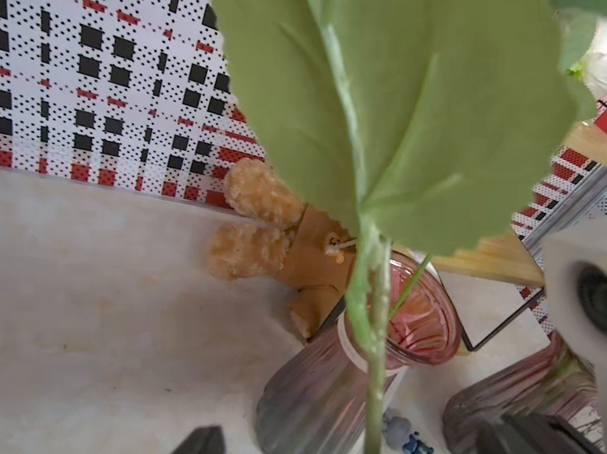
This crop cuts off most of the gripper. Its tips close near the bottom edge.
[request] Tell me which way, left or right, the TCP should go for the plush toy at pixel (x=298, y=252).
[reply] left
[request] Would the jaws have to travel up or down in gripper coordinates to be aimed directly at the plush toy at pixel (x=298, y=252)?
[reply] down
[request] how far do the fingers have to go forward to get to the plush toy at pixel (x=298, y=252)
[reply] approx. 344 mm
